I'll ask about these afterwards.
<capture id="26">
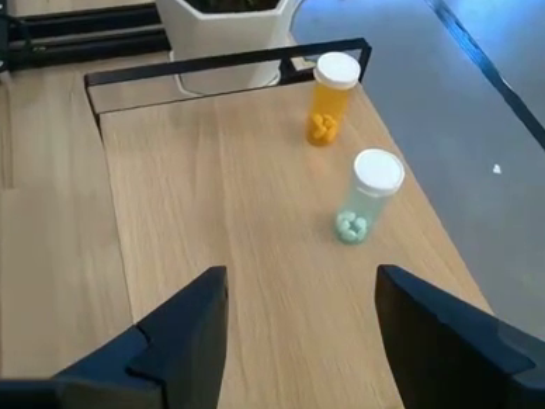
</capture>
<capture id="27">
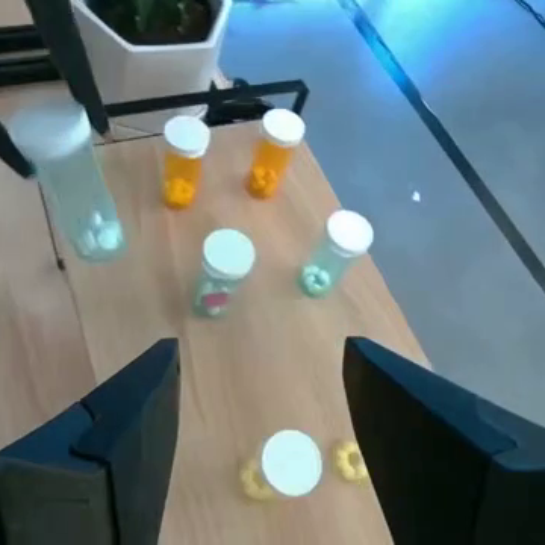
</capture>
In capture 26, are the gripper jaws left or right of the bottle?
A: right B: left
B

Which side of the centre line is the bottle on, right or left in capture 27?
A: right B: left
B

